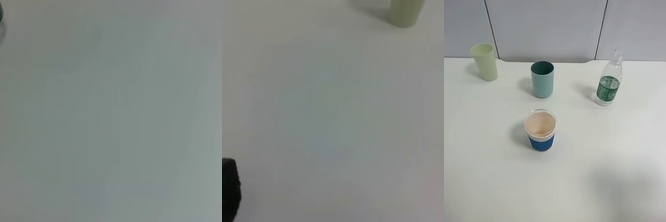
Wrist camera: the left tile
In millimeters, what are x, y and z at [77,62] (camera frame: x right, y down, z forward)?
(-31, -45, 468)

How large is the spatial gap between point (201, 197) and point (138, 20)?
0.648 ft

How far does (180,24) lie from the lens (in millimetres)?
497

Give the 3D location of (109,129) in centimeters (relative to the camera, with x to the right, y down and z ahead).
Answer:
(-0.1, 1.5, 42.2)

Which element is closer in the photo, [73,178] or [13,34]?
[73,178]

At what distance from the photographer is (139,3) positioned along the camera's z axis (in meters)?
0.516

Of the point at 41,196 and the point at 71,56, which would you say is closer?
the point at 41,196

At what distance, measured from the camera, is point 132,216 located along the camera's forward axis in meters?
0.374

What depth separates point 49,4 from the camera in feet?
1.692

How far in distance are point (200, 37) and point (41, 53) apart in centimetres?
15.2

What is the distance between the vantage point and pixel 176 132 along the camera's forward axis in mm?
419

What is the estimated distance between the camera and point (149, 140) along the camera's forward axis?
415mm

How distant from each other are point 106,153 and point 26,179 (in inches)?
2.60

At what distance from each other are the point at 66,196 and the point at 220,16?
0.796ft

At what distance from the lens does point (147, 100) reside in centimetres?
44.0

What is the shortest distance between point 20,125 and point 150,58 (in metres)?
0.135

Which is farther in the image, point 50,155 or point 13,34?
point 13,34

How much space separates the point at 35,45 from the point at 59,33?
27mm

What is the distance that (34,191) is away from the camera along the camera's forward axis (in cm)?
38.7

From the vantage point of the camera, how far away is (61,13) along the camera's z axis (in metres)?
0.507

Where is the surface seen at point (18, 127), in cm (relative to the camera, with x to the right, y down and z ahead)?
(-7.7, 1.3, 42.4)
